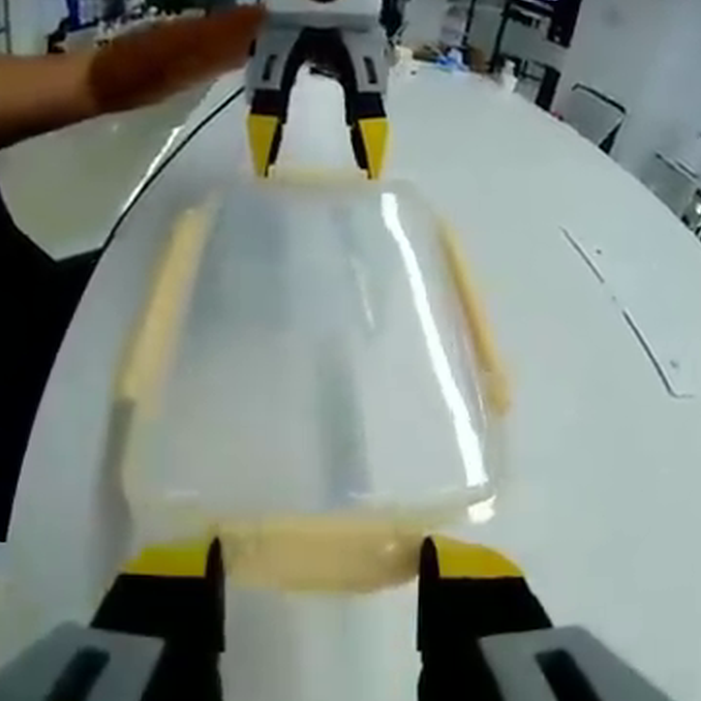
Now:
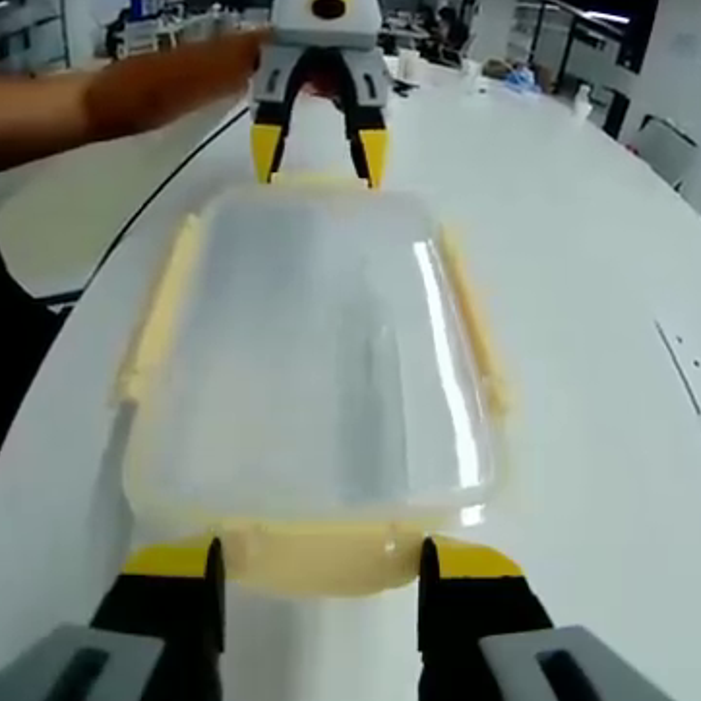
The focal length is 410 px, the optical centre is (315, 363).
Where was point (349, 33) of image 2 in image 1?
moved
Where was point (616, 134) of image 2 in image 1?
[549, 107]
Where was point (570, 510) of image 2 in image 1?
[498, 324]
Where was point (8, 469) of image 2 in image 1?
[80, 333]
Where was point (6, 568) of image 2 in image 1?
[86, 396]
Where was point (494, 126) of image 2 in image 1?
[423, 101]
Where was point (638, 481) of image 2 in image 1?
[551, 315]
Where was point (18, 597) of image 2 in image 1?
[98, 413]
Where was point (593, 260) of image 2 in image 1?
[505, 189]
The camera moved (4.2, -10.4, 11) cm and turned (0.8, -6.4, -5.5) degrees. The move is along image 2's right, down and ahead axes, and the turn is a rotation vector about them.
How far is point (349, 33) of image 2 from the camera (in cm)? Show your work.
Same point in image 1: it moved, so can't triangulate
Depth by eye ≈ 22.0 cm
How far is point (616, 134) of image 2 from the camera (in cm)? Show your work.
Same point in image 1: (549, 107)
Lens distortion: too large to triangulate
Depth by eye ≈ 235.3 cm
